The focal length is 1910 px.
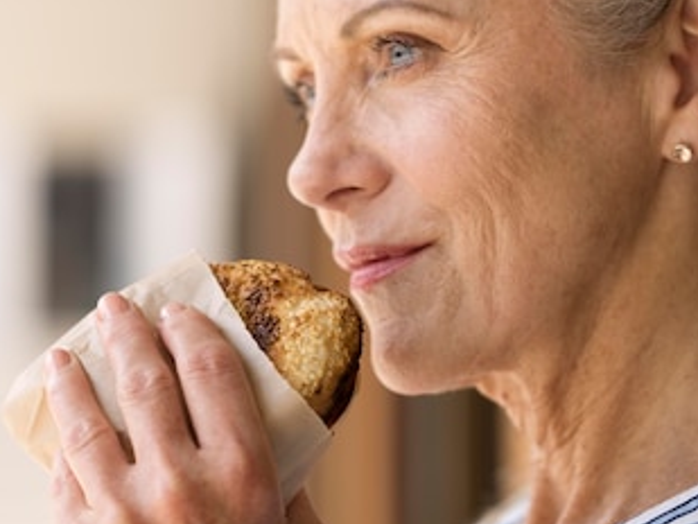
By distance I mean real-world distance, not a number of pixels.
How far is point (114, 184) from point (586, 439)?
1160 centimetres

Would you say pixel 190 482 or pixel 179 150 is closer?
pixel 190 482

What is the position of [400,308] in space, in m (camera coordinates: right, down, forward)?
(0.04, 0.04, 1.46)

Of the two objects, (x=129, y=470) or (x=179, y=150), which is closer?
(x=129, y=470)

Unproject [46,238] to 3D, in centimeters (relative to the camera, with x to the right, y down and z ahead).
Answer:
(-201, -16, 1267)

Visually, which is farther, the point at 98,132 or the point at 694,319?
the point at 98,132

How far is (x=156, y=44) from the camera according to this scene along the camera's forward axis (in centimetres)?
1301

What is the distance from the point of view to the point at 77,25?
12.9 metres

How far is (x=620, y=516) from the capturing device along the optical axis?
151 centimetres

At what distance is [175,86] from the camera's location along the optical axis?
13.2 metres

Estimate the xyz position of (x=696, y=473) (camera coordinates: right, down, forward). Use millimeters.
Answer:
(268, 163, 1469)

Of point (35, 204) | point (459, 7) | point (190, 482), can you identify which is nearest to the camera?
point (190, 482)

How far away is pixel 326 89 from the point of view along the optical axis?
1.49 m

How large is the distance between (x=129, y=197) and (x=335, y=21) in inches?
457

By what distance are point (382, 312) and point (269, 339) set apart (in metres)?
0.17

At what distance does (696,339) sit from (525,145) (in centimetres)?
21

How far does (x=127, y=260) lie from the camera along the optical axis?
12748 millimetres

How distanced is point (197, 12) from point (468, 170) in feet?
38.7

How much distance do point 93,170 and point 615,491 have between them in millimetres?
11658

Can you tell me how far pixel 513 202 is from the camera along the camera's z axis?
1452 millimetres

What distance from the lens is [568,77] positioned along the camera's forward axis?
1465 millimetres

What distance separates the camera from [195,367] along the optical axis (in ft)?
4.16

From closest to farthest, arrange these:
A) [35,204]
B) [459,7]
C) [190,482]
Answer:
[190,482]
[459,7]
[35,204]
